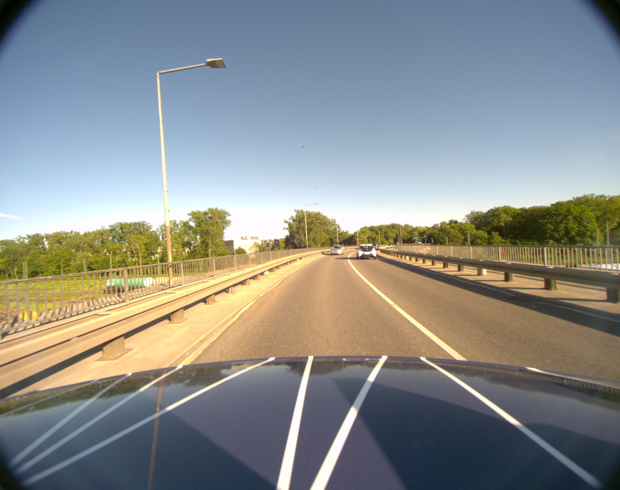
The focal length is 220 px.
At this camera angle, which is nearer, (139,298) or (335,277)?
(139,298)

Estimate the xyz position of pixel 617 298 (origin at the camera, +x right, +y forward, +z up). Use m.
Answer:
(6.45, 4.58, -1.08)

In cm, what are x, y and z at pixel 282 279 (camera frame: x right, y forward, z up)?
(-139, 1051, -156)

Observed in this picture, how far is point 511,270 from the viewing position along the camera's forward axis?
6857 mm

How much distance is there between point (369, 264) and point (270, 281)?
352 inches

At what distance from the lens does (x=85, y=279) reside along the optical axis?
16.9 ft

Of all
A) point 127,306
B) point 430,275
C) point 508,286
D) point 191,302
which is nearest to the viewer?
point 191,302

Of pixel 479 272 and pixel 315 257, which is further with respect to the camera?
pixel 315 257

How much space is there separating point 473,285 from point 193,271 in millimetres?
11053

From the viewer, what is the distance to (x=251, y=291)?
25.4 ft

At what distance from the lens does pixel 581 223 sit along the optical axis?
79.6 meters

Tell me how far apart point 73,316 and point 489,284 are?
11.8 m

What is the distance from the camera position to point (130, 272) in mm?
6340

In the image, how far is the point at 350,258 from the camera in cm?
2158

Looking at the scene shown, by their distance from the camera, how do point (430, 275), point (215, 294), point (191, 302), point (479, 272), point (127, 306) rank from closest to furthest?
point (191, 302), point (215, 294), point (127, 306), point (479, 272), point (430, 275)

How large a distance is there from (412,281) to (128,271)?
973 centimetres

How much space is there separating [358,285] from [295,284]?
273 cm

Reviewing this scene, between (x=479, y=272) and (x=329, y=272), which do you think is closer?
(x=479, y=272)

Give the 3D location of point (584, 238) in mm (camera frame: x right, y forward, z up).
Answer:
(98653, 78638, 3092)

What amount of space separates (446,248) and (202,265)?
16.7 m

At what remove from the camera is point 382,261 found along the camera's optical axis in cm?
1845

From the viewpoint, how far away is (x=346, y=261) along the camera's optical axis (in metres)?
18.8

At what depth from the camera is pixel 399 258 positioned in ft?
62.2
